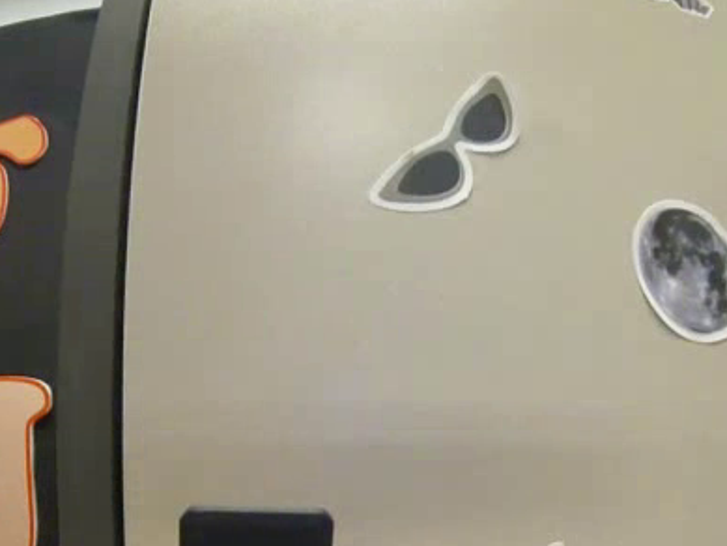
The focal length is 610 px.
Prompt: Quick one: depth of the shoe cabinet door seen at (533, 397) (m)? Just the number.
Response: 0.156

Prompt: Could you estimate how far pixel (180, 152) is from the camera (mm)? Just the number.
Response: 175

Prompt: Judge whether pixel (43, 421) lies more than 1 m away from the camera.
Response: no

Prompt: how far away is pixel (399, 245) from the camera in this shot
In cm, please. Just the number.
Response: 16.8

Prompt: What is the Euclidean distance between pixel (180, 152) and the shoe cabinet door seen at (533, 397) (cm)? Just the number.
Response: 12.7

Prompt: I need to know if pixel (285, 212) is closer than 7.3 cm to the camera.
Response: no

